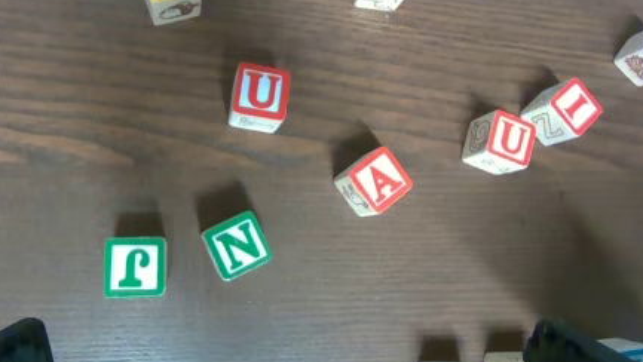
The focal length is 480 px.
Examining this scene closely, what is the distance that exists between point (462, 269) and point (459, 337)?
0.04 m

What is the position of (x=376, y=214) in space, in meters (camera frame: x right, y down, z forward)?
(0.031, 0.019, 0.286)

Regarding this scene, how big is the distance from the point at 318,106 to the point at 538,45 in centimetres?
17.7

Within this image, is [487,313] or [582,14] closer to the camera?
[487,313]

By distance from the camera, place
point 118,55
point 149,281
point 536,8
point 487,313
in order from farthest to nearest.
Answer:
point 536,8, point 487,313, point 118,55, point 149,281

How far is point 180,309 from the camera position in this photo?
27.4 cm

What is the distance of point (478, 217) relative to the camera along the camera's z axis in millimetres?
333

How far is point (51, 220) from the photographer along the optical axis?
262 millimetres

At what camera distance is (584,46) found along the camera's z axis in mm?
376

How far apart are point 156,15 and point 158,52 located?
0.02 metres

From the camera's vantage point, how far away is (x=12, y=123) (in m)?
0.26

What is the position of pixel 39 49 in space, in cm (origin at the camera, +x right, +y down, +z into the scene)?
(-16.8, -7.8, 27.2)

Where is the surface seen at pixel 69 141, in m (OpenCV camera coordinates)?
(-0.147, -0.023, 0.270)

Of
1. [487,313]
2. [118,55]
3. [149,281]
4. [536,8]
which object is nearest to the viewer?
[149,281]

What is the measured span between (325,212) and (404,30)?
0.14 m

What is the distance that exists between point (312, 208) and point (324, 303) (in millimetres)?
59

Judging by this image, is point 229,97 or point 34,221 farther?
point 229,97

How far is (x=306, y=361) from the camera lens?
0.29 meters

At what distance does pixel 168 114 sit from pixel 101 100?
40 mm

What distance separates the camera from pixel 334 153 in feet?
1.02

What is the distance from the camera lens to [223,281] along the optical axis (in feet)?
0.93

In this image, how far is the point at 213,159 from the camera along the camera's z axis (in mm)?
291

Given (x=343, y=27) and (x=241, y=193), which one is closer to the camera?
(x=241, y=193)
